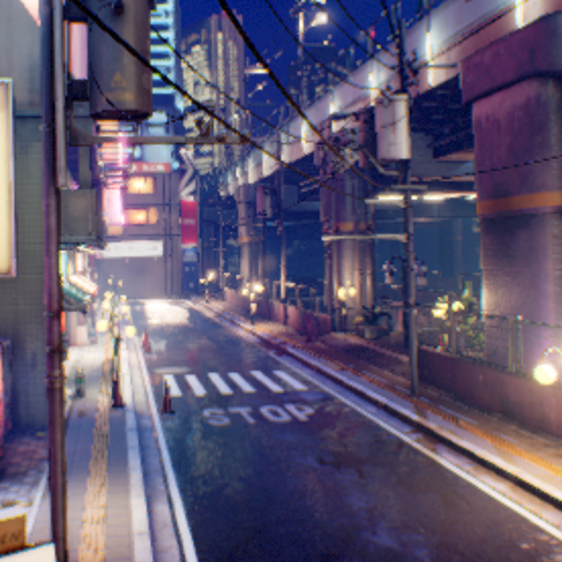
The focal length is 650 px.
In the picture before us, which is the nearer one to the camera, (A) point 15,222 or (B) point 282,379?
(A) point 15,222

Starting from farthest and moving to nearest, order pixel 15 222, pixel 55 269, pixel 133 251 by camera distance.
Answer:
pixel 133 251
pixel 15 222
pixel 55 269

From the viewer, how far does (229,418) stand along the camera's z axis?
639 inches

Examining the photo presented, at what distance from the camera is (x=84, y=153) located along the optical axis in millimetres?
14725

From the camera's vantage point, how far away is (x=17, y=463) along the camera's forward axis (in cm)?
1198

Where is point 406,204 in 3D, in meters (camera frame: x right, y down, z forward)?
(3.21, -2.11, 18.00)

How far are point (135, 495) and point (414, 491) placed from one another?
4.63 m

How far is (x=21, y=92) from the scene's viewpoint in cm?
1410

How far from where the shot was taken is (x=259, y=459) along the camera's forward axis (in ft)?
43.1

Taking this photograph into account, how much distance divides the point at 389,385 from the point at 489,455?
631 centimetres

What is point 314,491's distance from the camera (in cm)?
1144

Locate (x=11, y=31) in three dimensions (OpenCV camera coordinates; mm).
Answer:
(-6261, -5794, 13981)

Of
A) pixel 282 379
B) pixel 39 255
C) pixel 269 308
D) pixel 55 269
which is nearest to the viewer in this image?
pixel 55 269

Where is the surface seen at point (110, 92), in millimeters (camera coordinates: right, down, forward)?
(-2053, -2266, 7441)

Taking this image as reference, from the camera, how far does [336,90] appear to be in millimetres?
31790

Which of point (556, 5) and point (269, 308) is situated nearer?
point (556, 5)

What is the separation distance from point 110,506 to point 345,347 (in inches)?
658

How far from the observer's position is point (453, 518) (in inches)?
413

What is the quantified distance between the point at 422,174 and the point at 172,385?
16205 millimetres

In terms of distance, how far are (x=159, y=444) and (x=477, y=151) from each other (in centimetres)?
1190

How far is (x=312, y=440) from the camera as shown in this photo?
1443cm

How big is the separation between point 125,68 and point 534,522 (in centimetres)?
867

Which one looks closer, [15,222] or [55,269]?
[55,269]
